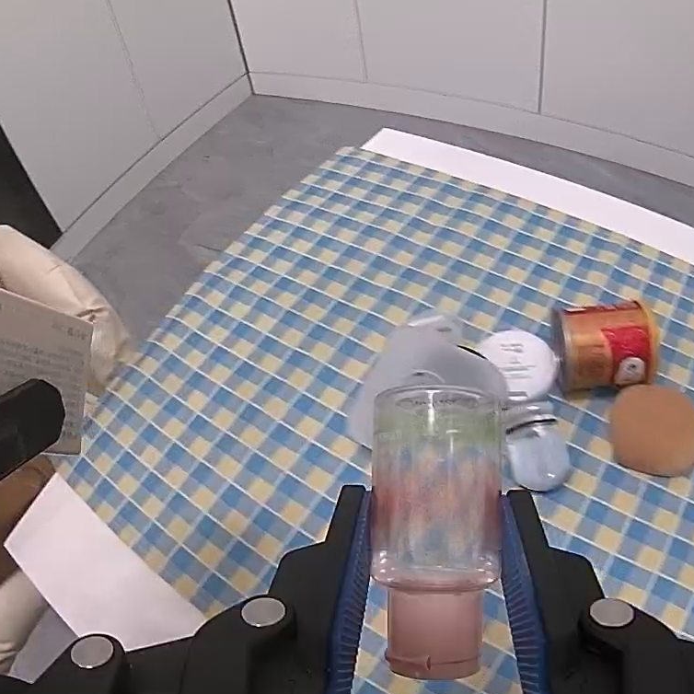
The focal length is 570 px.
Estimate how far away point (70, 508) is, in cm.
33.8
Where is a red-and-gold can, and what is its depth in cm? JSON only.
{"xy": [607, 346], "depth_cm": 33.2}
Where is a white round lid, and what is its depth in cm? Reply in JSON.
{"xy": [522, 357], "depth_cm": 37.0}
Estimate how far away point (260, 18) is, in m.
1.297
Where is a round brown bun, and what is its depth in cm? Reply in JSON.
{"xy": [657, 431], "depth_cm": 33.2}
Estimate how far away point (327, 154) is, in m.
1.304
